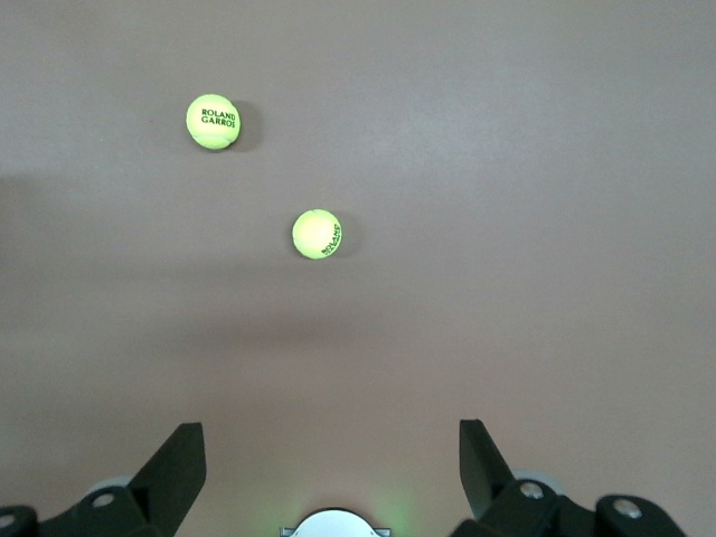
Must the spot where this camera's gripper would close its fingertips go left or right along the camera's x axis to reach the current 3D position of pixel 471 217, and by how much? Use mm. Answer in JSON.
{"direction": "right", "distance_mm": 171}

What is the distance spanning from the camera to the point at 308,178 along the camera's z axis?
2.032 ft

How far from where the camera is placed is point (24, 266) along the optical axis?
0.646m

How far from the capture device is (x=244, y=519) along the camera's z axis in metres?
0.725

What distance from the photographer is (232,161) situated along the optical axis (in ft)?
2.021

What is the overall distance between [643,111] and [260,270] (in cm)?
58.8

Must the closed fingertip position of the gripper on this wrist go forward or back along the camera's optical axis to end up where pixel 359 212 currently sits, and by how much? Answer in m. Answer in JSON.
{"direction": "forward", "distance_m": 0.463}

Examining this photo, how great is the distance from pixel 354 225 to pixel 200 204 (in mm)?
225

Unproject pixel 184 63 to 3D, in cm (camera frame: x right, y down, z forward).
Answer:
(-24.4, -28.6, 59.2)

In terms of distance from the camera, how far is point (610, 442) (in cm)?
68.9

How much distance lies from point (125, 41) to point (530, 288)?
671 mm

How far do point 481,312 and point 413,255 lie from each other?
0.136m

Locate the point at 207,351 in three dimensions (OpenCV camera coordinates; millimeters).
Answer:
(-237, 126, 669)

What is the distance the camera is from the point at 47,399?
68.7 cm

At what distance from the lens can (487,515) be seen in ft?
0.316

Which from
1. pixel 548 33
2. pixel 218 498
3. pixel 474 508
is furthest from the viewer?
pixel 218 498

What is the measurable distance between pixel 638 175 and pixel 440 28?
0.347 metres

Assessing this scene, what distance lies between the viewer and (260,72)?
59.3 centimetres

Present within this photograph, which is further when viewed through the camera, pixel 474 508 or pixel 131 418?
pixel 131 418

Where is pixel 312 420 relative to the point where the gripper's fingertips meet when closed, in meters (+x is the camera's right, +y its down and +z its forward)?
(-0.066, 0.179, 0.525)

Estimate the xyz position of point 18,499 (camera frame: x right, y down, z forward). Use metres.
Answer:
(-0.573, 0.384, 0.722)

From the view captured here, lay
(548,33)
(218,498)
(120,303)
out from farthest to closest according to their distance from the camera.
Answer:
(218,498)
(120,303)
(548,33)

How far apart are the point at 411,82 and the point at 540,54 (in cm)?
17.9

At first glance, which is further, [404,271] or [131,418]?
[131,418]

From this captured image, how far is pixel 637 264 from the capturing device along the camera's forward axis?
63.5cm

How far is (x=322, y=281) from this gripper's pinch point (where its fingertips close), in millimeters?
487

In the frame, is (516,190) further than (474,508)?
Yes
